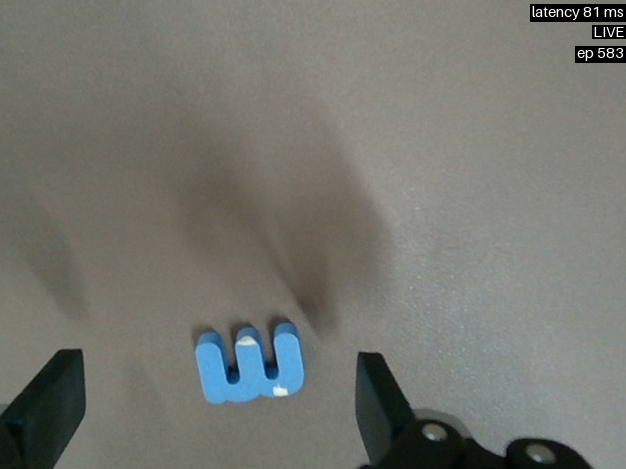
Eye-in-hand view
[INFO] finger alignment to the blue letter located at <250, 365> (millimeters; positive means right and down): [10, -2]
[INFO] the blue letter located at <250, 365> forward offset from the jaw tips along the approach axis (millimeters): 8
